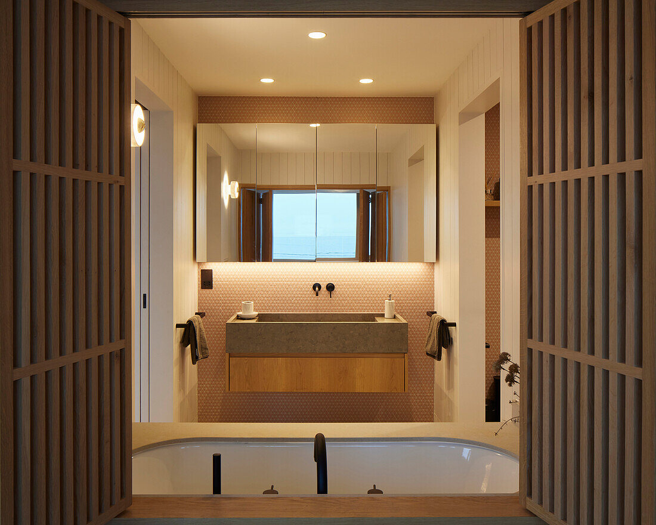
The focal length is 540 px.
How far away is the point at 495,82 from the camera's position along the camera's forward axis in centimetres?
263

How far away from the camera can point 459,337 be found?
3346mm

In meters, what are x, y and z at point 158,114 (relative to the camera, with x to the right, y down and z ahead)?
(-1.05, -0.92, 3.33)

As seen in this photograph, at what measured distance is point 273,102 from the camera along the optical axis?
13.5ft

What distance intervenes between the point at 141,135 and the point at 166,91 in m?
0.69

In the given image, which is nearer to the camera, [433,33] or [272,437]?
[272,437]

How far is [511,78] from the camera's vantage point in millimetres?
2406

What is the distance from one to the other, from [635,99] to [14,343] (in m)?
1.52

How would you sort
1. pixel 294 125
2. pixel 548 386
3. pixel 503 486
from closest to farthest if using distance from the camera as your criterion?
pixel 548 386 → pixel 503 486 → pixel 294 125

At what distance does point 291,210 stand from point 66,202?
2710mm

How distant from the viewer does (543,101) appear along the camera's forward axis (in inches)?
58.4

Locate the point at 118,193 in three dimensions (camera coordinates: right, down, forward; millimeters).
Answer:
(-593, -195, 1526)

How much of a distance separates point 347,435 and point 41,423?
3.56 ft

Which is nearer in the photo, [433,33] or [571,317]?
[571,317]

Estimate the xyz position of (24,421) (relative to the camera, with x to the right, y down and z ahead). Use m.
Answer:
(-0.70, 0.36, 1.24)

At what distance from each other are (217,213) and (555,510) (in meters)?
3.02

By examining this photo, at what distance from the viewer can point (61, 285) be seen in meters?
1.35

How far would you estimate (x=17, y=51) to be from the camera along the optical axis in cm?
124

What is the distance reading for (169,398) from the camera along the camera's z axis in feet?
11.1

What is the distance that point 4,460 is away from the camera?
1181 mm

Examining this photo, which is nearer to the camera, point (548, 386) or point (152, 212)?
point (548, 386)

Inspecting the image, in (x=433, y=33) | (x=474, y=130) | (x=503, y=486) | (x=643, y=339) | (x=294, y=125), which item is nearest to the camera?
(x=643, y=339)

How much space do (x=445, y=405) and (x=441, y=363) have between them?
309 mm
